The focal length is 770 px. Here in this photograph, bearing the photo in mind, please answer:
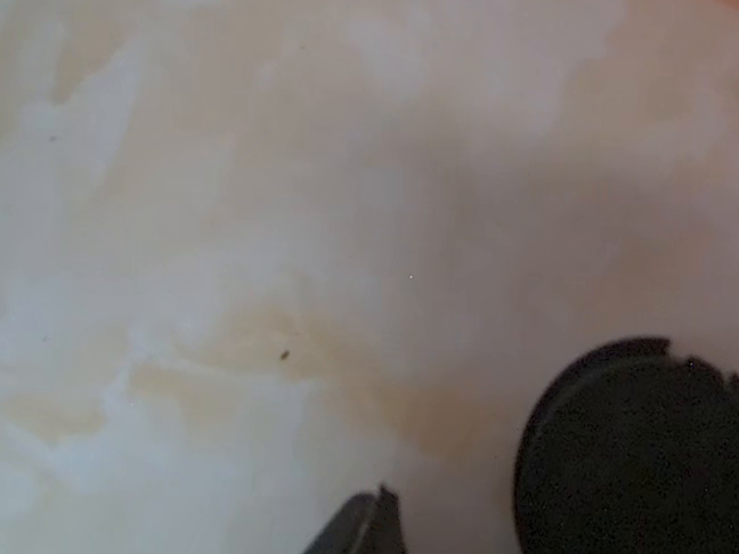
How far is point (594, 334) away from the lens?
104 millimetres

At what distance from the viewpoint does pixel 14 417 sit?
5.14 inches

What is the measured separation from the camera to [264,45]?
118 mm

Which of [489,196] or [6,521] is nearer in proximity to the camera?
[489,196]

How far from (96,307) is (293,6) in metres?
0.047

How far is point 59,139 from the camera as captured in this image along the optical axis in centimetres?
12.8

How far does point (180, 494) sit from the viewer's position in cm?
12.3

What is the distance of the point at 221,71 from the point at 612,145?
58mm

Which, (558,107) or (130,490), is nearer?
(558,107)

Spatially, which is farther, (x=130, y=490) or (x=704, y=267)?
(x=130, y=490)

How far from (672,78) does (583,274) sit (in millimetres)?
29

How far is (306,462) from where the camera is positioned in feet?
0.385

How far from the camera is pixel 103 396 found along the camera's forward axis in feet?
0.415

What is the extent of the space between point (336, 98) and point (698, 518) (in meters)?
0.072

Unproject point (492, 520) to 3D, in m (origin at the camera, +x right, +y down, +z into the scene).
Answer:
(0.017, 0.029, 0.109)

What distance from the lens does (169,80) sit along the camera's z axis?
0.404ft

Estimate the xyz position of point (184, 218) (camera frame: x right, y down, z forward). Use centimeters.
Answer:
(-2.4, -0.9, 12.3)

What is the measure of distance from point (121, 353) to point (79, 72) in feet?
0.126

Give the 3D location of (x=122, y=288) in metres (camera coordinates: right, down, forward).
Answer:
(-0.032, 0.000, 0.125)

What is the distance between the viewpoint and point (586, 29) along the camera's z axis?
103mm

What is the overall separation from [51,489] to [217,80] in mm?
55
